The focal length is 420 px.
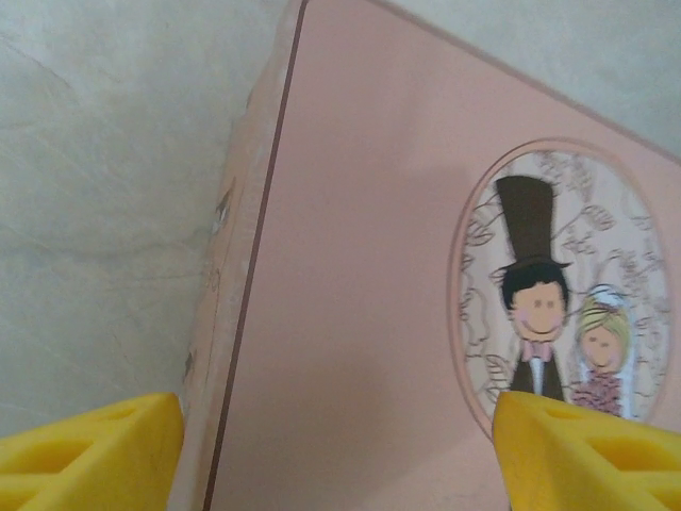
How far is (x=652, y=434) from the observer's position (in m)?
0.07

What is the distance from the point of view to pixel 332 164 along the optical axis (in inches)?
4.24

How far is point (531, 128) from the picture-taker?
14.1 centimetres

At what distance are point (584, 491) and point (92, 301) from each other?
0.528 ft

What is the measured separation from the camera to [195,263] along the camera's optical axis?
0.569ft

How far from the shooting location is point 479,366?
0.404 ft

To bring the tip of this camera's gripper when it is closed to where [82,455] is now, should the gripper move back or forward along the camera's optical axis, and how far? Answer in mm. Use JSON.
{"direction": "back", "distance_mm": 28}

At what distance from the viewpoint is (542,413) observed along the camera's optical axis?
77mm

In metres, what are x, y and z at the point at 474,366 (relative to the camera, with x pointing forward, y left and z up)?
(0.122, -0.041, -0.032)

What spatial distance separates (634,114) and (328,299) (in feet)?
1.12

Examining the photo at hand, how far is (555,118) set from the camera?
0.15 metres

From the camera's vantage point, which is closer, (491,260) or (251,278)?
(251,278)

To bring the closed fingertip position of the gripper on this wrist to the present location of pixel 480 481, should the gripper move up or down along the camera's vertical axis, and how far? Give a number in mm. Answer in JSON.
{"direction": "down", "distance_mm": 29}

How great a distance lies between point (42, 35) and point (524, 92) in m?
0.18

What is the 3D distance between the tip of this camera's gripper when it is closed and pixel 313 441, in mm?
12

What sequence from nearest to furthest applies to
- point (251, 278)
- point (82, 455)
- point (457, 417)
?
point (82, 455) → point (251, 278) → point (457, 417)

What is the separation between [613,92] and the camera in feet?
1.02

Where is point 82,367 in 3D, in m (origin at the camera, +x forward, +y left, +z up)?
(0.153, 0.093, -0.041)

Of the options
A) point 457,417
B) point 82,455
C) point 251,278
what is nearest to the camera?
point 82,455

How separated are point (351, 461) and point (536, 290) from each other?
0.08 metres

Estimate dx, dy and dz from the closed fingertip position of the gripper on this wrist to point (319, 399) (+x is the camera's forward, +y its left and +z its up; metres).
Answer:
(0.008, 0.004, 0.001)

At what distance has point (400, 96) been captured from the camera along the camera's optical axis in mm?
119

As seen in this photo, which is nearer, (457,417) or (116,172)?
(457,417)

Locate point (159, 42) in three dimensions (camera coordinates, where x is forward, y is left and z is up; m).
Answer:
(0.175, 0.074, 0.091)

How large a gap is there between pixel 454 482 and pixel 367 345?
0.05m

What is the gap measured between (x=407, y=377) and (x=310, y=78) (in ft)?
0.27

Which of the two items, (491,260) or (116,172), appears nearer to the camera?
(491,260)
